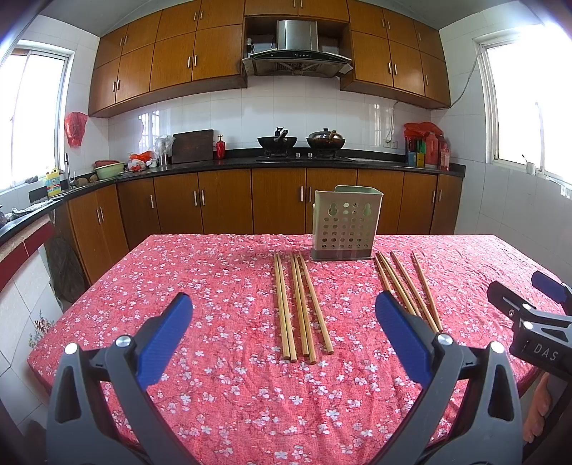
| which farther the point at [257, 209] vs the point at [292, 387] | the point at [257, 209] |
| range the point at [165, 277] to the point at [360, 131] | 206.6 cm |
| nearest pick (the point at [165, 277], the point at [422, 170]) | the point at [165, 277] |
| lens-to-point at [356, 406] distance | 15.4 cm |
| estimated depth of the point at [360, 131] | 185.9 cm |
| distance camera to the point at [354, 378] | 18.6 cm |
